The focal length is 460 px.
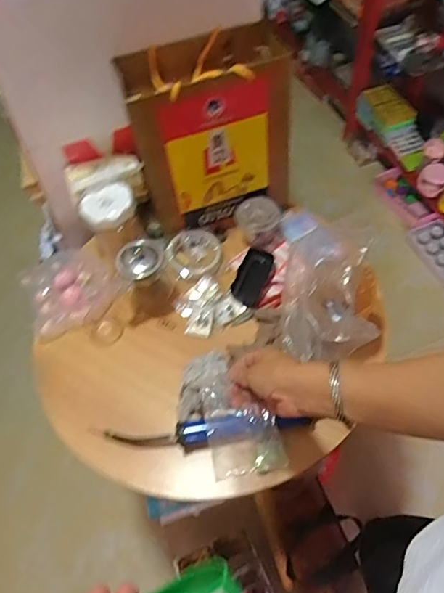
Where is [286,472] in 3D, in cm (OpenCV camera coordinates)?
(8.8, 23.8, 61.8)

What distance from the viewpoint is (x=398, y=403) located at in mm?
401

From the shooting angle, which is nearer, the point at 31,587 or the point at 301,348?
the point at 301,348

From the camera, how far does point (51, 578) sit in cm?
115.7

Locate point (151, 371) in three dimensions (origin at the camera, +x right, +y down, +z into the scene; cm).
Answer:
(-11.0, 11.8, 72.7)

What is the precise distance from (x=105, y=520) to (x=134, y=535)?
0.084 metres

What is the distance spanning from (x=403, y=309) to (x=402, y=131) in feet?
2.092

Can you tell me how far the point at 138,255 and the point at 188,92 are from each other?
244 millimetres

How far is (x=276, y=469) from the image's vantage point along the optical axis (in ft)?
2.031

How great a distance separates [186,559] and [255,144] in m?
0.762

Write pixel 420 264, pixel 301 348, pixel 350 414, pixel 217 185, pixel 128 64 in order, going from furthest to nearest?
pixel 420 264, pixel 217 185, pixel 128 64, pixel 301 348, pixel 350 414

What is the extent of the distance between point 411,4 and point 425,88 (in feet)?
0.851

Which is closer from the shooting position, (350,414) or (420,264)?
(350,414)

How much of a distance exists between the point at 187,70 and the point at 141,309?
15.12 inches

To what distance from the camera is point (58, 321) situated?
777 millimetres

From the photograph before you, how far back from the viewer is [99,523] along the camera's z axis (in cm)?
117.7

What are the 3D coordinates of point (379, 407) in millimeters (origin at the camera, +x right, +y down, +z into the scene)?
(143, 101, 411)

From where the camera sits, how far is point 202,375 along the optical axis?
0.663 m

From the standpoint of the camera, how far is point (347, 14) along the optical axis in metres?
1.656

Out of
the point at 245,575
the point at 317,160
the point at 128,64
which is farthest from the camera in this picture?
the point at 317,160

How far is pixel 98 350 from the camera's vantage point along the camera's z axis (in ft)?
2.463

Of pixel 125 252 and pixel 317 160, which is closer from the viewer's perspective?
pixel 125 252

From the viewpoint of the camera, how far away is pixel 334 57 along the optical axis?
192.6 cm
